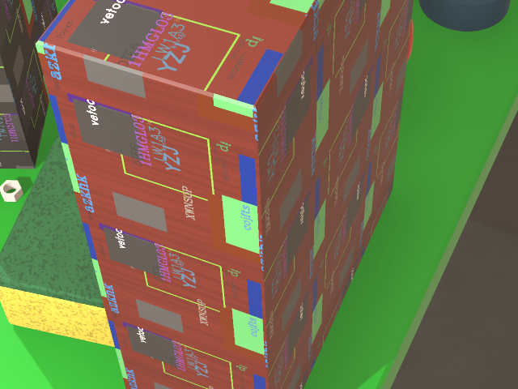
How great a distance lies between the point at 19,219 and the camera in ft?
1.585

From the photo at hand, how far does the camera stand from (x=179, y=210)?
335mm

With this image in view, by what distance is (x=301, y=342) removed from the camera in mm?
435

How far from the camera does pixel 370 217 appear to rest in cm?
49.9

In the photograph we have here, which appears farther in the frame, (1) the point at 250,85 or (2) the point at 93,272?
(2) the point at 93,272

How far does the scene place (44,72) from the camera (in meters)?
0.309

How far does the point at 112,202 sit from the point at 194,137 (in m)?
0.056

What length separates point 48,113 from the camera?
1.881 feet

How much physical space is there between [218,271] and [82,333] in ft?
0.488

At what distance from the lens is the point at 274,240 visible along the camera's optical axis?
0.343 meters

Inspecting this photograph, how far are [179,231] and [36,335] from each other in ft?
0.568

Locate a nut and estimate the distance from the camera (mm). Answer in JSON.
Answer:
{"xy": [9, 186], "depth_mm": 541}

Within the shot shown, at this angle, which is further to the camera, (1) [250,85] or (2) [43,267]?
(2) [43,267]

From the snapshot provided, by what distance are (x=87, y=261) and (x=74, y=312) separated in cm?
2.3

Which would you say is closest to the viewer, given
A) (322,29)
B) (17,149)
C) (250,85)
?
(250,85)

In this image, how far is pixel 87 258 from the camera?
1.539 feet

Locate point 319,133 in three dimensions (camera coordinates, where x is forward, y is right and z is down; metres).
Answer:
(0.355, 0.019, -0.020)

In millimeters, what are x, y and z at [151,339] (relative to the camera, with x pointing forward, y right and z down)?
(412, -40, 54)
